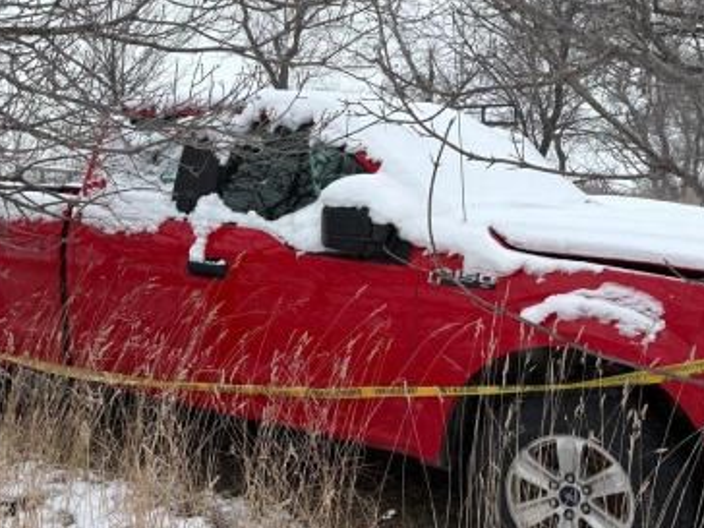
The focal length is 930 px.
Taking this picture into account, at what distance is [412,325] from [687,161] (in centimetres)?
208

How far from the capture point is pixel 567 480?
3.17 meters

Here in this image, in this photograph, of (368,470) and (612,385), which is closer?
(612,385)

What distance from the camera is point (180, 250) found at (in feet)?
13.7

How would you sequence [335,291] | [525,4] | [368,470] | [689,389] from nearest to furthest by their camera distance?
[525,4]
[689,389]
[335,291]
[368,470]

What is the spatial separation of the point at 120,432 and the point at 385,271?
2055 millimetres

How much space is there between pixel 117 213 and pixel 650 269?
246 cm

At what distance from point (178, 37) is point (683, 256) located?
1880 mm

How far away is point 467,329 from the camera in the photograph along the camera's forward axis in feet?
11.1

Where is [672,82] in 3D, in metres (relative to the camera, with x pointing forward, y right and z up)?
(1.33, 0.44, 0.25)

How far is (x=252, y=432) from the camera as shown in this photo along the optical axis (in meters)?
4.47

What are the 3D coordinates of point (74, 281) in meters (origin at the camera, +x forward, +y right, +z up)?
(4.49, -1.35, -0.09)

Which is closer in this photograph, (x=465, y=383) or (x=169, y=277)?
(x=465, y=383)

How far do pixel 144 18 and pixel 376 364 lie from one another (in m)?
1.53

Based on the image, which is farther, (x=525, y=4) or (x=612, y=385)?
(x=612, y=385)

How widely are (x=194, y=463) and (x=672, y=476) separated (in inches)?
85.6

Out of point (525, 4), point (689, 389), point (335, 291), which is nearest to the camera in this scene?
point (525, 4)

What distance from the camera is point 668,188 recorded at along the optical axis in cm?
145

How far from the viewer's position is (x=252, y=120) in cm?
404

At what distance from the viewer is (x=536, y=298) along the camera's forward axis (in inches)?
127

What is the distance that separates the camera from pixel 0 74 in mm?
2918

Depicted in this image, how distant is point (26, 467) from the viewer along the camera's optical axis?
388cm

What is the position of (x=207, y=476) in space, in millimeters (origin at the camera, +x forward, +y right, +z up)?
(3977, -623, -920)
